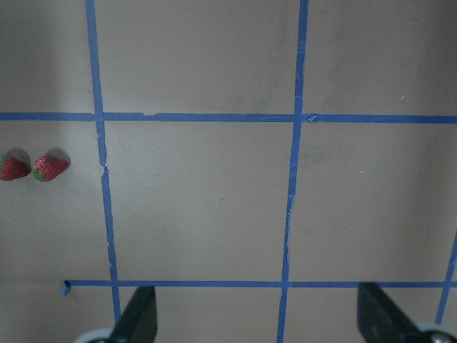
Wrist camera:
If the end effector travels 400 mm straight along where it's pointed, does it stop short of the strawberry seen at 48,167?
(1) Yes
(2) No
2
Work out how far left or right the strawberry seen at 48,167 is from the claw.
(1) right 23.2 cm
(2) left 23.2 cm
2
